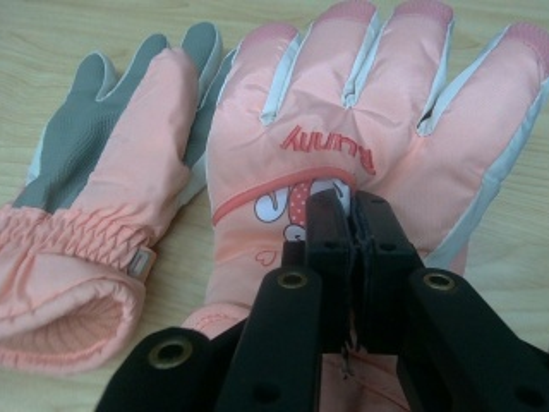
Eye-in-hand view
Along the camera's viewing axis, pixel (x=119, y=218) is 0.18 metres out.
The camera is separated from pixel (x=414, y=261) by 0.07 metres.
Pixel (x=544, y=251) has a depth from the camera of 0.19 metres.
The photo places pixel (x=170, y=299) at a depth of 0.20 metres.
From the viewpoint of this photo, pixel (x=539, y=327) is 0.17 metres away.
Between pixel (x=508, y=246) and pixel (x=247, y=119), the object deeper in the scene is pixel (x=508, y=246).
